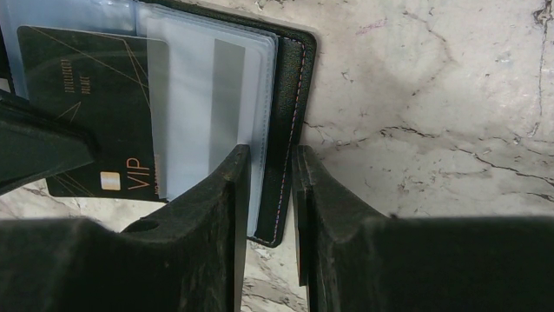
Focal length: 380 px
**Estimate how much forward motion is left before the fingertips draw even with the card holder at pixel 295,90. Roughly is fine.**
~0.01 meters

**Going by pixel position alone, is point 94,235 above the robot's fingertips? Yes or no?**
no

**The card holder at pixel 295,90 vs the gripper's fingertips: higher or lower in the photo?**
higher

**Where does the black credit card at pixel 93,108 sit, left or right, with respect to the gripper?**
left

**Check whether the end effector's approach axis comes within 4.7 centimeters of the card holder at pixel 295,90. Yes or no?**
yes

